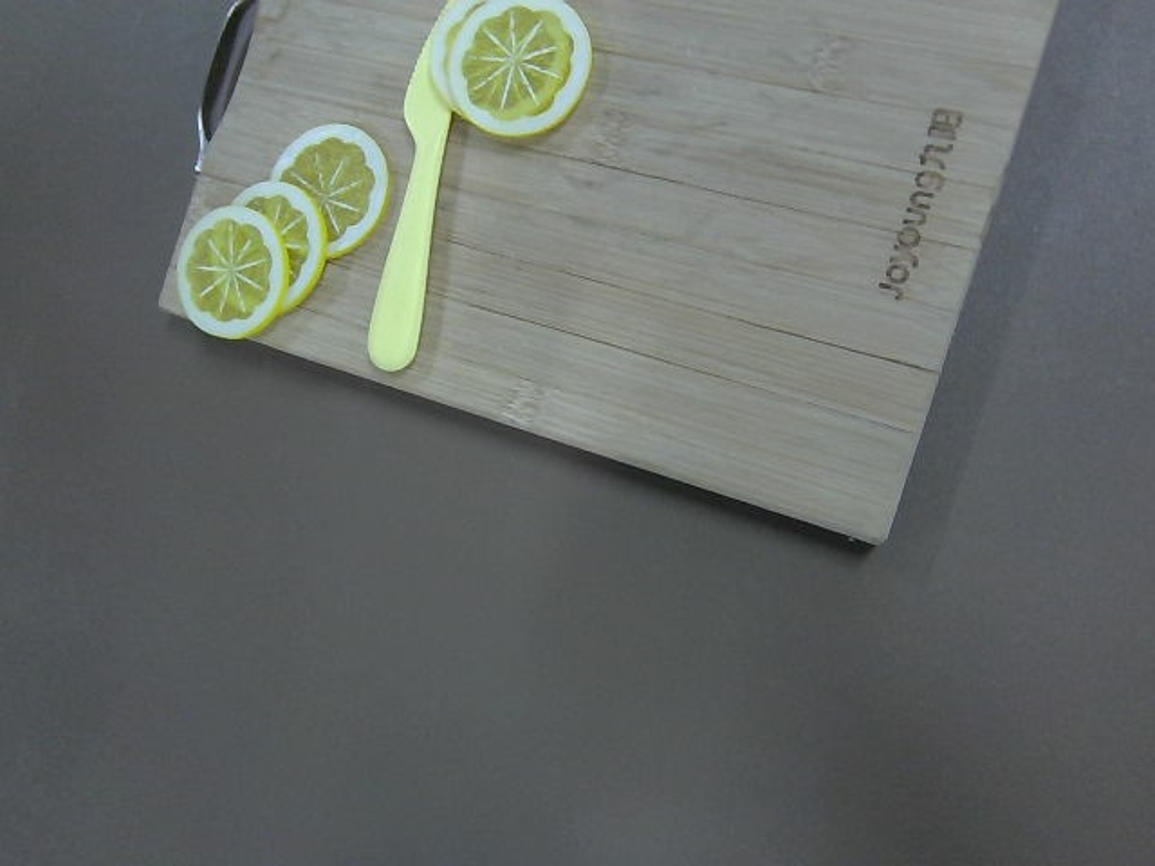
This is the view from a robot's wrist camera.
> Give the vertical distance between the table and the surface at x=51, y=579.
0 mm
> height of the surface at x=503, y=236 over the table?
16 mm
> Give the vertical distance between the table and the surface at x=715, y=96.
16 mm
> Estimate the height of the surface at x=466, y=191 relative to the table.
16 mm
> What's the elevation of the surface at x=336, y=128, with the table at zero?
20 mm
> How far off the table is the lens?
324 mm
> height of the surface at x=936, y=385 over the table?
15 mm
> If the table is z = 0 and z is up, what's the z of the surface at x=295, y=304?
20 mm
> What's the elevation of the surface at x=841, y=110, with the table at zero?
16 mm
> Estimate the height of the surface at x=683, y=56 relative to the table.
16 mm
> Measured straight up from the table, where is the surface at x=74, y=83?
0 mm
